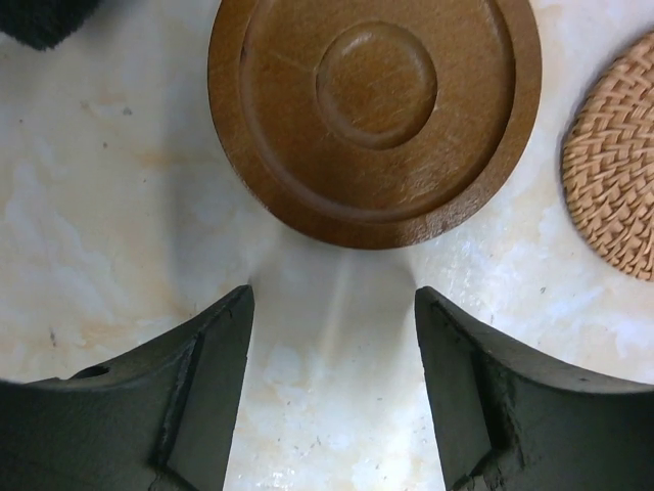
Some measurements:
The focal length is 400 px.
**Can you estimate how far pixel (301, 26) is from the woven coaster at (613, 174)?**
around 12.3 cm

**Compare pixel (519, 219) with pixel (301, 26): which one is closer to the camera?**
pixel (301, 26)

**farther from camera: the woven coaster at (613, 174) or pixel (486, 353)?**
the woven coaster at (613, 174)

